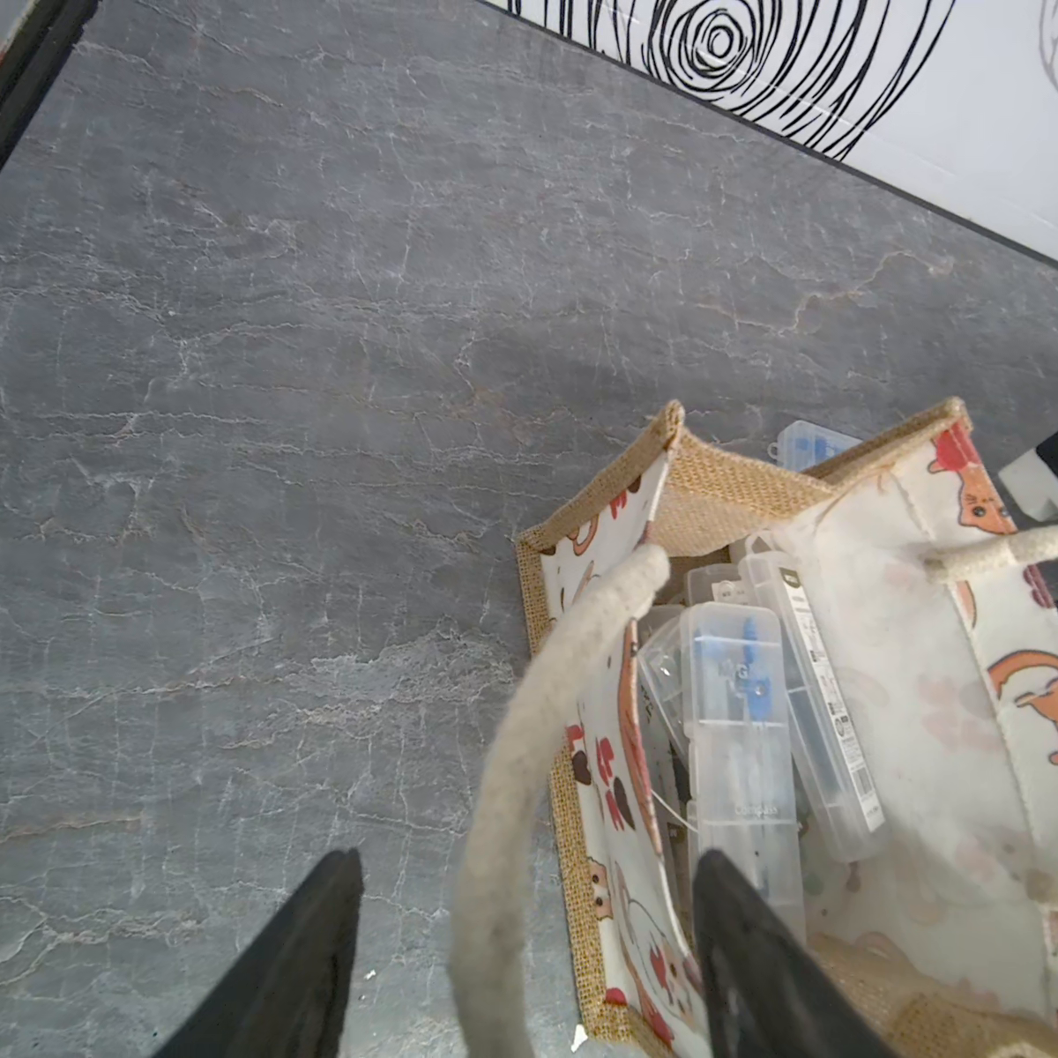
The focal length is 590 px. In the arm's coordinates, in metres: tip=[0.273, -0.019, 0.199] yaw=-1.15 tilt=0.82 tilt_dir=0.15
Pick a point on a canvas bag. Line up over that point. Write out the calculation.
Canvas bag: at (970, 972)
Going straight down, the gripper lands at: (413, 785)
Error right in the picture ≈ 0.197 m
Error up in the picture ≈ -0.060 m
Picture right, in the arm's axes = (cos(yaw), sin(yaw)) = (cos(-1.15), sin(-1.15)) = (0.408, -0.913)
Picture up, in the arm's axes = (-sin(yaw), cos(yaw)) = (0.913, 0.408)
Move = error right × picture right + error up × picture up = 0.197 × (0.408, -0.913) + (-0.060) × (0.913, 0.408) = (0.026, -0.204) m
Goal = tip + move = (0.273, -0.019) + (0.026, -0.204) = (0.299, -0.223) m
Length of the move = √(0.026² + (-0.204)²) = 0.206 m
Lined up to begin with (within 0.02 m)? 0.206 ≥ 0.02, so no
